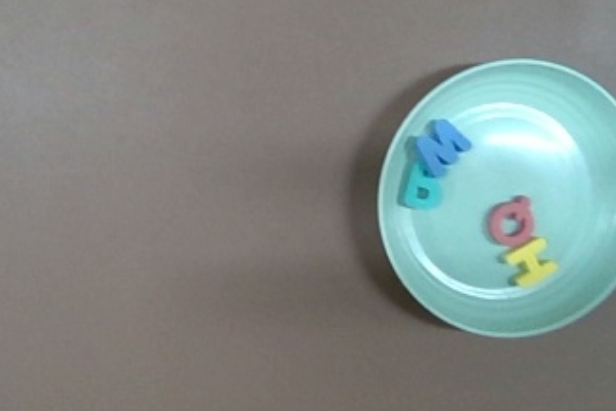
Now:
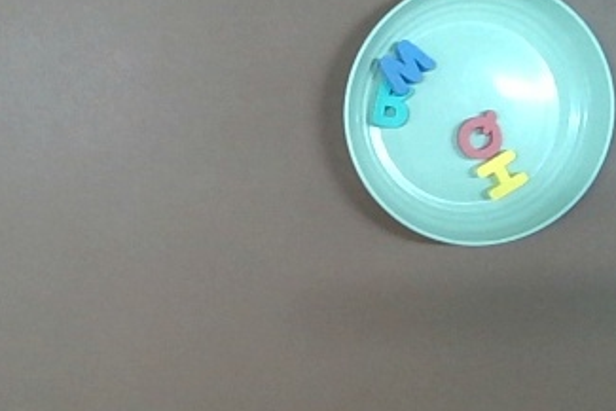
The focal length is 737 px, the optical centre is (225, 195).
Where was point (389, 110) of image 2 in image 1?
[422, 192]
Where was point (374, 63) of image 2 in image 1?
[409, 141]
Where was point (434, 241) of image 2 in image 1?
[458, 329]
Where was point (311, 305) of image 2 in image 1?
[329, 390]
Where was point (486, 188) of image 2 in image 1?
[513, 275]
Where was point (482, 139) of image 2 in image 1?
[513, 225]
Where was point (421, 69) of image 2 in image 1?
[457, 149]
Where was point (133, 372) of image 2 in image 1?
out of view
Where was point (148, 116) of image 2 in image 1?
[166, 185]
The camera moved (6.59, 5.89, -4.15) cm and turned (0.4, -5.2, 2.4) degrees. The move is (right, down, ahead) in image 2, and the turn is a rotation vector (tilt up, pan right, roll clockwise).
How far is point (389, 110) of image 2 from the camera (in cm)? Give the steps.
Match in image 1: (422, 192)
Lens distortion: small
Corrected for the turn = (422, 192) rotated by (-0.4, 5.2, -2.4) degrees = (495, 187)
Shift in x = 495 - 389 = 106 px
Pixels from centre = 495 - 225 = 270 px
Depth = (focal length * move right - pixels from centre * move ahead) / shift = (737 * 6.59 - 270 * (-4.15)) / 106 = (4856.83 - (-1120.5)) / 106 = 5977.33 / 106 = 56.4 cm
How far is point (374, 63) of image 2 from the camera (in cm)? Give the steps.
Match in image 1: (409, 141)
Lens distortion: small
Corrected for the turn = (409, 141) rotated by (-0.4, 5.2, -2.4) degrees = (479, 135)
Shift in x = 479 - 374 = 105 px
Pixels from centre = 479 - 225 = 254 px
Depth = (focal length * move right - pixels from centre * move ahead) / shift = (737 * 6.59 - 254 * (-4.15)) / 105 = (4856.83 - (-1054.1)) / 105 = 5910.93 / 105 = 56.3 cm
